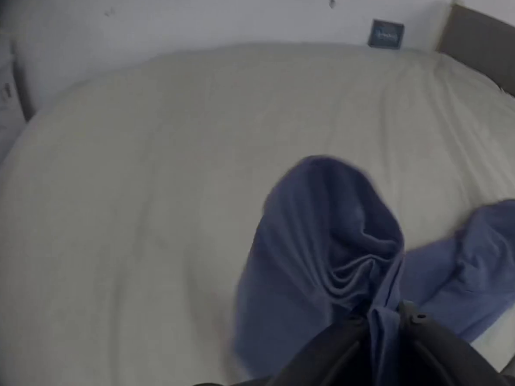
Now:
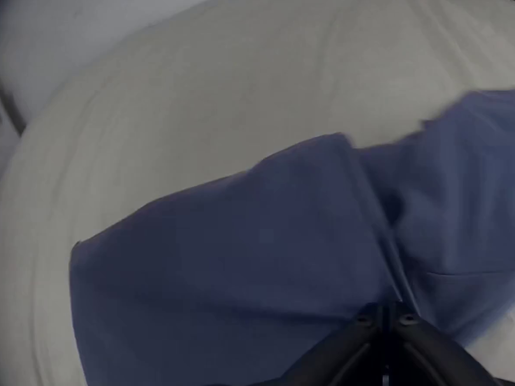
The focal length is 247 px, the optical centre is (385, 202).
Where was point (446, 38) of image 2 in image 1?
[461, 147]
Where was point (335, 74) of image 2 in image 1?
[404, 183]
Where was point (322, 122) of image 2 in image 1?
[407, 221]
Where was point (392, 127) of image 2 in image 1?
[443, 226]
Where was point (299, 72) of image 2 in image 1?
[381, 177]
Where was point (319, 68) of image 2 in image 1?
[393, 175]
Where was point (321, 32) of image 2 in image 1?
[381, 135]
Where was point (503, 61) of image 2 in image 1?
[496, 168]
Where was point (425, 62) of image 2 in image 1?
[452, 174]
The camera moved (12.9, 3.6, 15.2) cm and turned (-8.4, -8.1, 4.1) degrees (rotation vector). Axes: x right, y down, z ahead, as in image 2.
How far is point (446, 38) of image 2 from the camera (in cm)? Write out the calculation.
Match in image 1: (461, 147)
Lens distortion: too large to triangulate
Depth ≈ 29.9 cm
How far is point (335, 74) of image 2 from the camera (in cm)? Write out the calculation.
Match in image 1: (404, 183)
Lens distortion: too large to triangulate
Depth ≈ 22.1 cm
